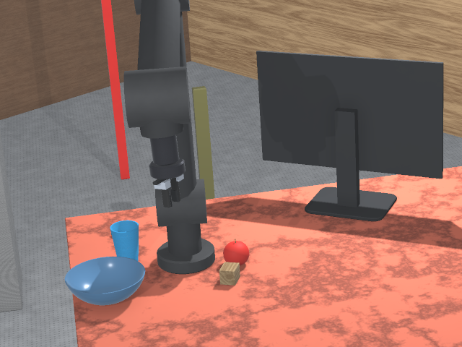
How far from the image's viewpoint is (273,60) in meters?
3.042

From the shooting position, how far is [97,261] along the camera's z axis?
2.783 metres

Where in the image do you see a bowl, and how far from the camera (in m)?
[105, 280], 2.774 m

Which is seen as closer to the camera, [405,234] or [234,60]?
[405,234]

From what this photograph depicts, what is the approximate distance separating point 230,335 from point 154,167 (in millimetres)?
485

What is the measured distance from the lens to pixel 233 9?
685.0 cm

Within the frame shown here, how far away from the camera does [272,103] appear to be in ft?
10.146

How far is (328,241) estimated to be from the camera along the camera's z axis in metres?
2.920

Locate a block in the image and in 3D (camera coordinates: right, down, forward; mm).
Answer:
[229,273], at (-3, 238, 2723)

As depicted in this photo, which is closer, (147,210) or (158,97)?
(158,97)

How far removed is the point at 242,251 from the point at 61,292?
6.181 ft

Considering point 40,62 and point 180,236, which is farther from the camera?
point 40,62

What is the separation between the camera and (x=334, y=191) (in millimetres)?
3185

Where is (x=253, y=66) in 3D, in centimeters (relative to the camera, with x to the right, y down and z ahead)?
(13.6, -64.2, 686.4)

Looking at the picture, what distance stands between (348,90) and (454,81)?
9.352 ft

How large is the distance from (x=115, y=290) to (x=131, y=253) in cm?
13.6

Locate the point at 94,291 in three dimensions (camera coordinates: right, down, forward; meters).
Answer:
(-0.327, 0.282, 2.741)

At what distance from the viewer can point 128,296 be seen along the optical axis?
8.725 ft

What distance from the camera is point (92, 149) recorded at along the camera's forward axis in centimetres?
597.4
